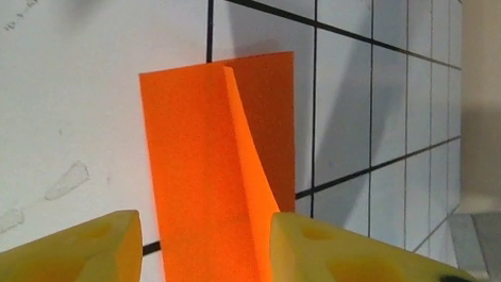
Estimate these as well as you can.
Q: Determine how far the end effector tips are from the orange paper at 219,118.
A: It's 9.0 centimetres.
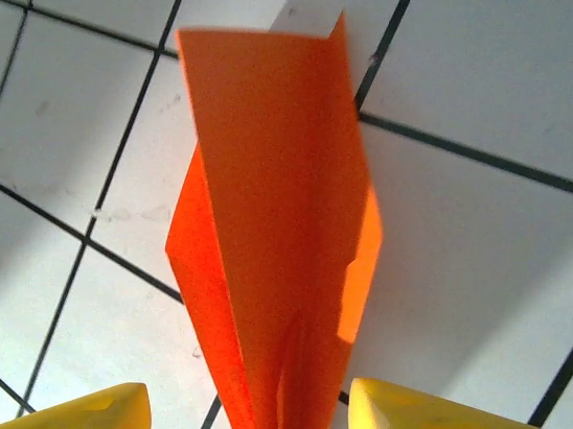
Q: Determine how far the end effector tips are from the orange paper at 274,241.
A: It's 6.3 centimetres.
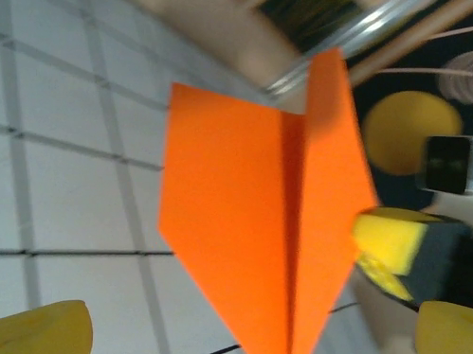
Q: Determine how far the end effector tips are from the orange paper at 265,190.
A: It's 13.5 centimetres.
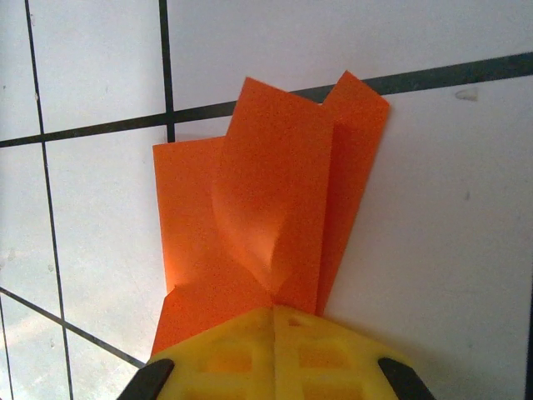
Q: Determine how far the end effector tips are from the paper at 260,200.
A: It's 3.7 centimetres.
